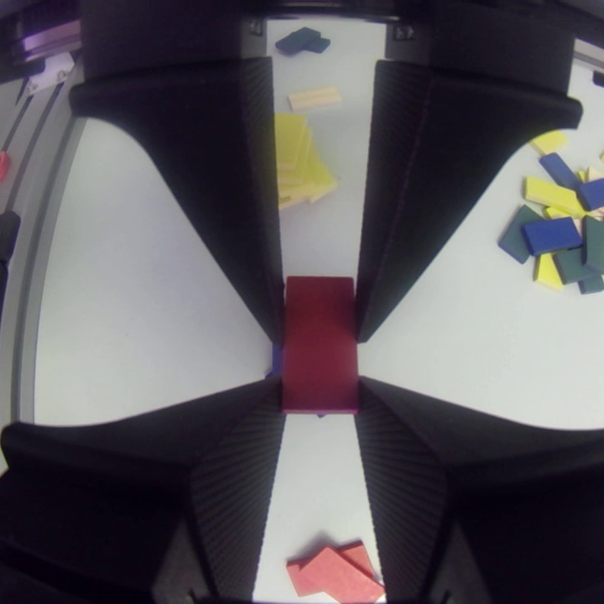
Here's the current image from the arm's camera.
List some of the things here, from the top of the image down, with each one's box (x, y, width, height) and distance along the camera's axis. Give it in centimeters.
yellow block: [274, 113, 37, 58], 21.6 cm
yellow block: [530, 131, 37, 24], 26.6 cm
blue block: [539, 153, 42, 37], 25.6 cm
yellow block: [523, 176, 62, 41], 24.2 cm
blue block: [498, 205, 46, 58], 22.8 cm
blue block: [522, 217, 60, 38], 22.2 cm
dark green block: [554, 247, 45, 37], 21.5 cm
yellow block: [534, 253, 30, 38], 21.9 cm

